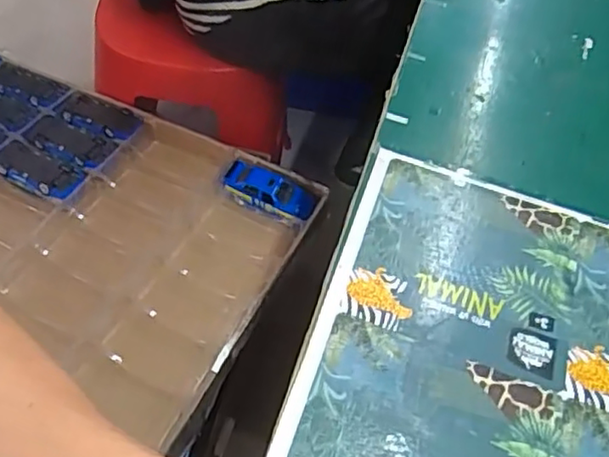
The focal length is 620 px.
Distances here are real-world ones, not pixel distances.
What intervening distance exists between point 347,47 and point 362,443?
1.967 ft

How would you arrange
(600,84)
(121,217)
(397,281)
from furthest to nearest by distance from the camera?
(121,217)
(600,84)
(397,281)

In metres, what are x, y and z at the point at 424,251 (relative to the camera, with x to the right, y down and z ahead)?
(0.083, 0.016, 0.440)

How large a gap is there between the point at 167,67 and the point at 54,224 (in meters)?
0.278

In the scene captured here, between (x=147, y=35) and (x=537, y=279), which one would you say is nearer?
(x=537, y=279)

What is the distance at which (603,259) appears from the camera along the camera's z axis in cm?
45.3

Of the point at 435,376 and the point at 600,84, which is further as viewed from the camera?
the point at 600,84

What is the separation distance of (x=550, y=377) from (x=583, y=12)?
38.3cm

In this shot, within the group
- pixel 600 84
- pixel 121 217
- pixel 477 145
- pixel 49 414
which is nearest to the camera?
pixel 49 414

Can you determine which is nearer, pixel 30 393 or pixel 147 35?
pixel 30 393

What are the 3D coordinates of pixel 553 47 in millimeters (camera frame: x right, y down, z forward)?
(228, -166, 577)

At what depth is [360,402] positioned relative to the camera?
14.86 inches

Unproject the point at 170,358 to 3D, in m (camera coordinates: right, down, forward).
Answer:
(-0.157, 0.151, 0.727)

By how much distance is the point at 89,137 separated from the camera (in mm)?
905

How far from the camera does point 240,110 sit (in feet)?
3.078

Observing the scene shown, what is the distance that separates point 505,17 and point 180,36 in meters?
0.469

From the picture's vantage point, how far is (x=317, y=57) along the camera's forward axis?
850 millimetres

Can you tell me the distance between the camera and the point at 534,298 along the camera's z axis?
1.412 feet

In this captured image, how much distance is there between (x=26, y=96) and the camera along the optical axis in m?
0.948

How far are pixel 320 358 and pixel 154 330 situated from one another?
40.2 cm

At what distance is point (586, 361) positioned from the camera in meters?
0.408

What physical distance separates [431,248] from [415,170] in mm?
69

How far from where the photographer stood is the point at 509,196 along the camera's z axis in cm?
47.5
